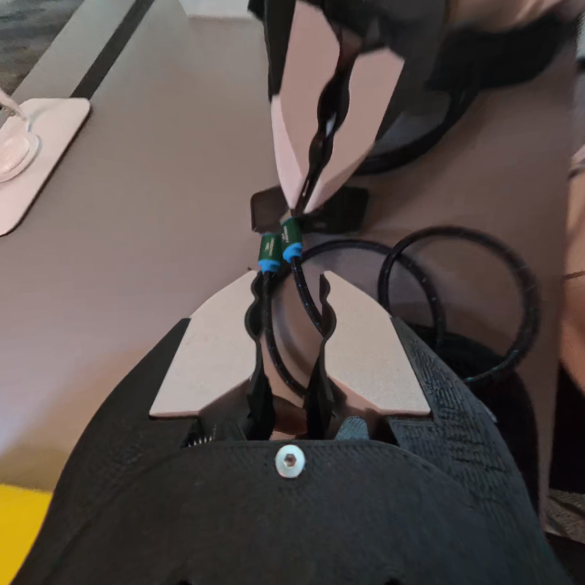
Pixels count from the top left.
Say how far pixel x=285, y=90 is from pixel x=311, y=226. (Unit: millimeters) Around 90 millimeters
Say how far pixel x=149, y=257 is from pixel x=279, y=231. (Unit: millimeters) Around 141 millimeters
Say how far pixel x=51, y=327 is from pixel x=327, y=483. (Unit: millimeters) Around 319 millimeters
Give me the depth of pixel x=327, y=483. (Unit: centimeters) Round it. Around 5 centimeters
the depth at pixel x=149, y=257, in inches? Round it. Around 10 inches
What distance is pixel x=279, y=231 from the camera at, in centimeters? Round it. Around 20 centimeters
